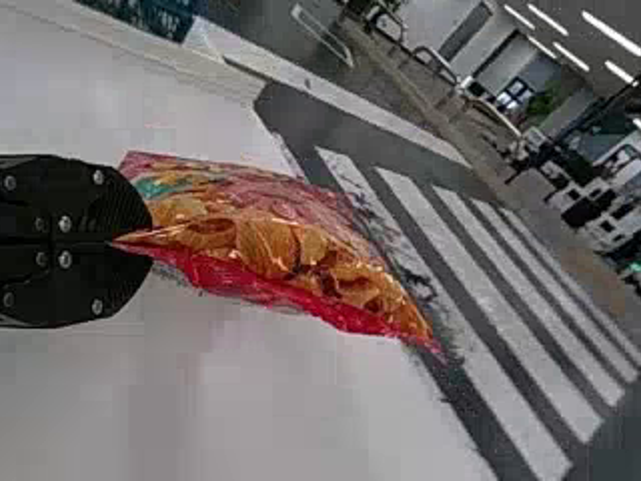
<question>Distance, the spot at pixel (85, 115) to the spot at pixel (567, 383) (metres)?</question>
<answer>3.37 meters</answer>
<question>Distance, the spot at pixel (287, 47) to the spot at pixel (479, 199) (metres)?</question>
<answer>2.76 meters</answer>
<question>Distance, the spot at pixel (557, 337) to the spot at pixel (481, 335) (metres)?</question>
<answer>1.32 meters</answer>
<question>From where this photo was taken, how far away is the spot at pixel (287, 47) (metres)?</question>
<answer>4.38 meters</answer>
<question>Less than 0.6 meters from the camera: is that where the spot at pixel (85, 115) is?</question>
<answer>yes</answer>
<question>How far into the scene is the spot at pixel (557, 337), counting from the camera (metres)?</question>
<answer>3.55 meters</answer>
